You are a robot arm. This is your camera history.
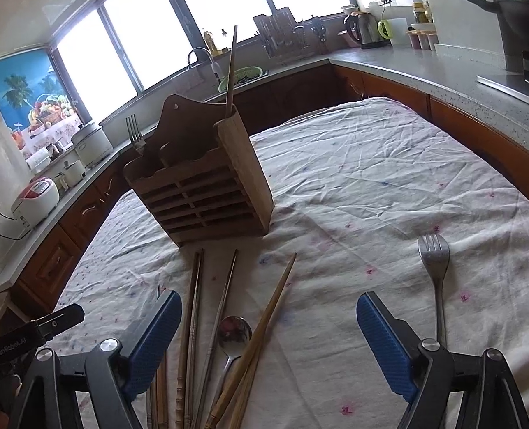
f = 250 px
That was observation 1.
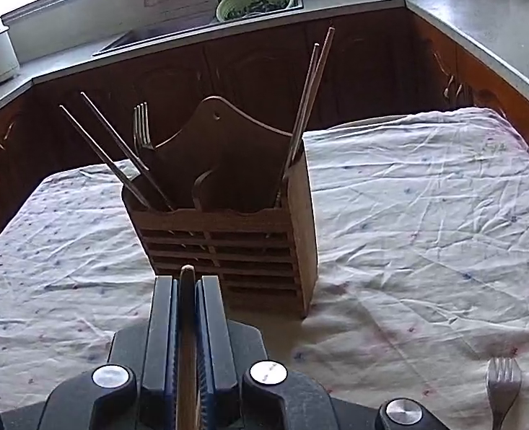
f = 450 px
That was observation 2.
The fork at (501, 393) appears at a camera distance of 27.2 cm.
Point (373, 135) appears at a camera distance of 64.1 cm.
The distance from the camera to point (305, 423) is 7.1 cm.
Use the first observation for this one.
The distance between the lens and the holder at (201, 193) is 27.9 cm.
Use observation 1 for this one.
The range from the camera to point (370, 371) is 13.7 cm.
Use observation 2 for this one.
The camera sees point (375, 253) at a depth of 44.3 cm.
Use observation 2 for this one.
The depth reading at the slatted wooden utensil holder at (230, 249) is 37.1 cm.
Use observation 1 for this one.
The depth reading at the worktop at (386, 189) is 27.4 cm.
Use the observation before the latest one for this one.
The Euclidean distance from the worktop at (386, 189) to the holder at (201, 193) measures 21.5 cm.
